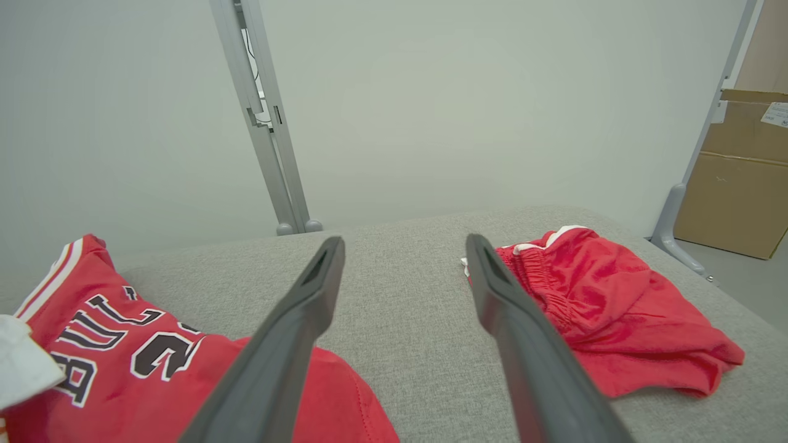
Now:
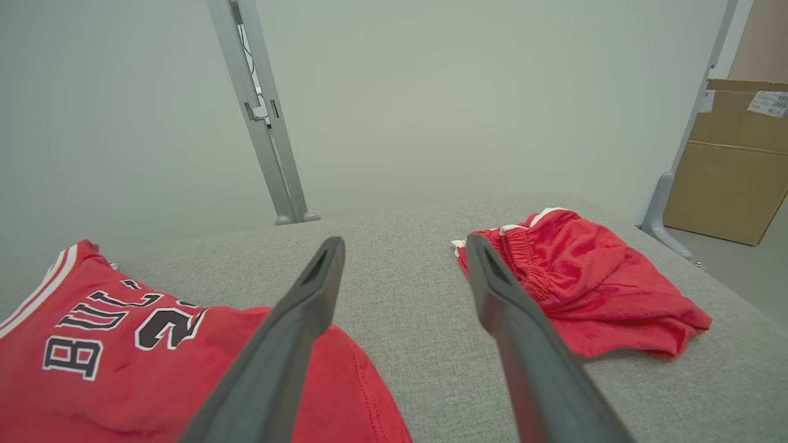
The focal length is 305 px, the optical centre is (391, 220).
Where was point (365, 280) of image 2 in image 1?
[370, 301]
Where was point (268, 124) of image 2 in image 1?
[271, 128]
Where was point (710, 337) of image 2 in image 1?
[742, 371]
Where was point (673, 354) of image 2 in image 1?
[705, 393]
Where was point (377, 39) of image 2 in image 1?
[383, 44]
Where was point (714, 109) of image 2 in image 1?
[726, 120]
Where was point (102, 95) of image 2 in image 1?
[102, 99]
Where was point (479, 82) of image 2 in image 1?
[487, 90]
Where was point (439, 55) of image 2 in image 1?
[447, 61]
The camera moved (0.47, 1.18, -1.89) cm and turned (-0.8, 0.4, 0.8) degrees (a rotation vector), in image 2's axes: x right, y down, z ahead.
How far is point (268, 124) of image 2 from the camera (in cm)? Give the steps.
Match in image 1: (271, 128)
Lens distortion: small
With the camera's turn undone = (271, 128) rotated by (0.8, -0.4, -0.8) degrees = (267, 125)
Disparity in x = 267 − 268 = -1 px, too small to triangulate
Depth by eye ≈ 64.3 cm
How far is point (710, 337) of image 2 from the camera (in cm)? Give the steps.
Match in image 1: (742, 371)
Lens distortion: too large to triangulate
Depth by eye ≈ 23.3 cm
